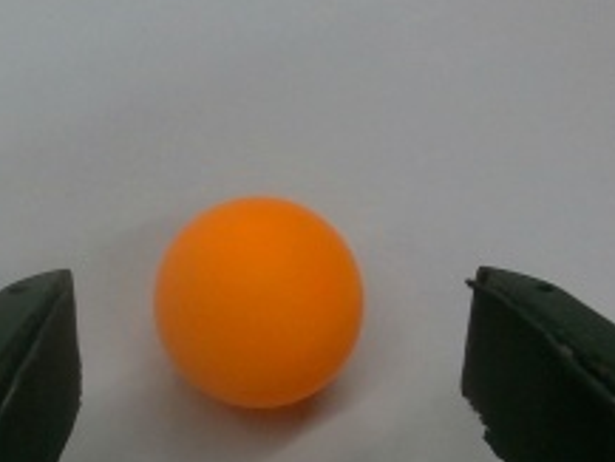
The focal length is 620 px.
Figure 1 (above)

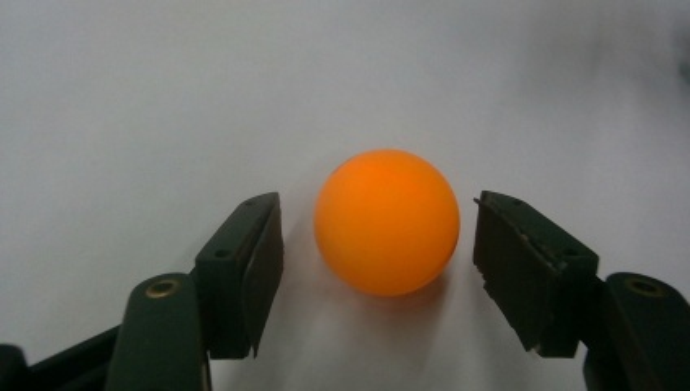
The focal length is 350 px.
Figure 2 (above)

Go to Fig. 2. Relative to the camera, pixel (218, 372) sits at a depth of 0.094m.
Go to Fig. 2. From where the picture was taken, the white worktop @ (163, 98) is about 0.147m away.
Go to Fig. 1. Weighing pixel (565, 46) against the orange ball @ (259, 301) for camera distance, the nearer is the orange ball @ (259, 301).
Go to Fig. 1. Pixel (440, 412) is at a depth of 0.135m.
